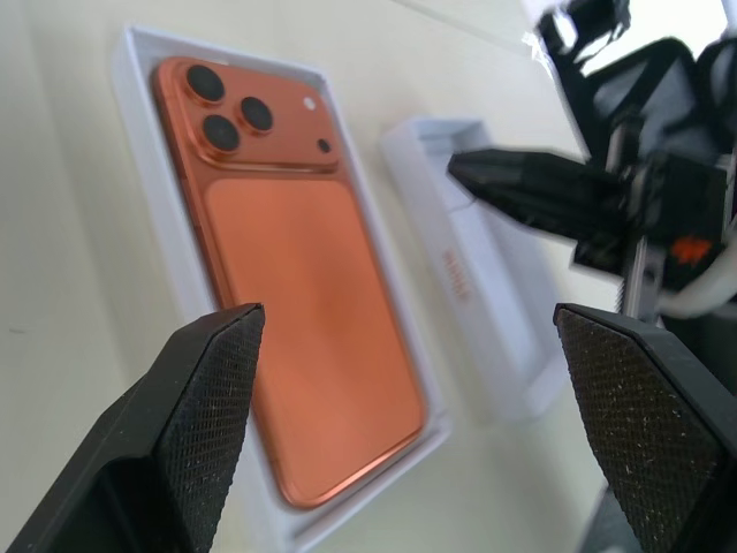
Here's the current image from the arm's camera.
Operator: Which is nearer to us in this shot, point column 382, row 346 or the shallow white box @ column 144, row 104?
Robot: The shallow white box @ column 144, row 104
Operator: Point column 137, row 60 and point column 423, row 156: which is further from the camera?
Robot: Point column 423, row 156
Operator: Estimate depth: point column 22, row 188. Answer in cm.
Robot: 13.9 cm
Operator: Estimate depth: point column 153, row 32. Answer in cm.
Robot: 16.0 cm
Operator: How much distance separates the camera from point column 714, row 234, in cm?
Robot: 16.6 cm
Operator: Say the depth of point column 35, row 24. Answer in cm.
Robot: 15.6 cm
